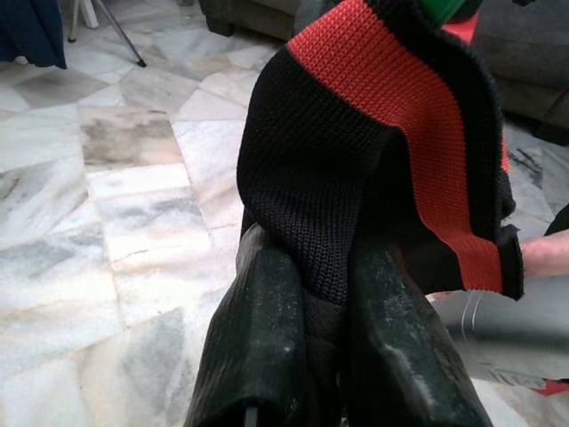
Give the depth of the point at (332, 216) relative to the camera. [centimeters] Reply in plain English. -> In camera coordinates, the point at (332, 216) has a depth of 6.9 centimeters.
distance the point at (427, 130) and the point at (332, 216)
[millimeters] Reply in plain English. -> The point at (427, 130) and the point at (332, 216) are 24 millimeters apart.
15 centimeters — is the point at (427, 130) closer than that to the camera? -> yes
